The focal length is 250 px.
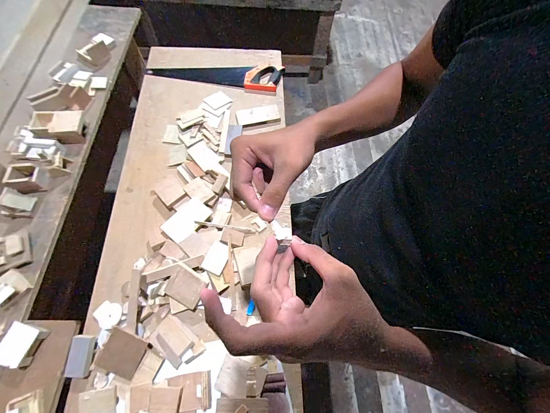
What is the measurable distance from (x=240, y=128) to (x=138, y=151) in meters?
0.339

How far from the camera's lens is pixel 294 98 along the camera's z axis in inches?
73.59

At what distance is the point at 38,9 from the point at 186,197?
816 mm

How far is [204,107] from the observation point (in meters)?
0.872

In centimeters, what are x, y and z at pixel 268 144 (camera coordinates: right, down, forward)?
(-0.7, -6.5, 25.8)

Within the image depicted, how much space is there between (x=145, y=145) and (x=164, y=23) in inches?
48.91

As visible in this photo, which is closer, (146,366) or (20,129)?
(146,366)

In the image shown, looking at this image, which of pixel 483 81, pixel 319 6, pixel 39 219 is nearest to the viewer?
pixel 483 81

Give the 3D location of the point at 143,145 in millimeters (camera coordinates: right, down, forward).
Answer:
(-436, -202, 815)

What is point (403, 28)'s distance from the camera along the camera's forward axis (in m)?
2.110

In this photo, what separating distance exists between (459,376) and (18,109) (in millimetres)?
1210

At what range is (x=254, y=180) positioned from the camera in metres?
0.271

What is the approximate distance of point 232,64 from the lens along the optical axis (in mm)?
958

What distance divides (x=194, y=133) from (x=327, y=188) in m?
1.086

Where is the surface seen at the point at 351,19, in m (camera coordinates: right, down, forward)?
(0.662, -1.620, 2.137)

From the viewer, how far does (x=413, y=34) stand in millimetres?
2077

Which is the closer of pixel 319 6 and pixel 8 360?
pixel 8 360

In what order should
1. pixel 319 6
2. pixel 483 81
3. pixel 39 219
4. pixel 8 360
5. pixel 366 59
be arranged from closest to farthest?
1. pixel 483 81
2. pixel 8 360
3. pixel 39 219
4. pixel 319 6
5. pixel 366 59

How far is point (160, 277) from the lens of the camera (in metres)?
0.615

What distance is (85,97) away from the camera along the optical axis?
81.2 cm

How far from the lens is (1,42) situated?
0.714 meters

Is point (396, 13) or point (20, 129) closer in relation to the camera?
point (20, 129)

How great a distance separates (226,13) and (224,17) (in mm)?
32
